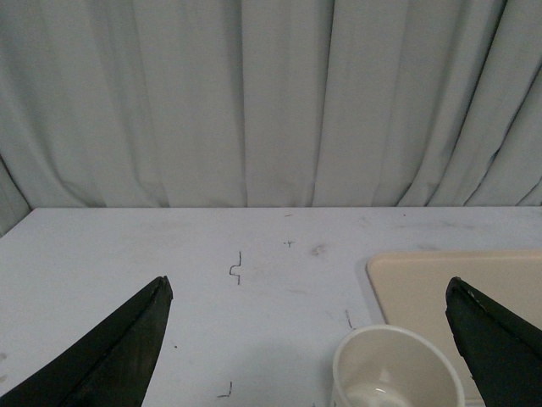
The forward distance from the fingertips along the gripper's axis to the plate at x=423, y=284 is 27cm.
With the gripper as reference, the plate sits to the right.
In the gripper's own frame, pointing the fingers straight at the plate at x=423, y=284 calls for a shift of 20cm right and 25cm down.
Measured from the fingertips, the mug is 27cm away.
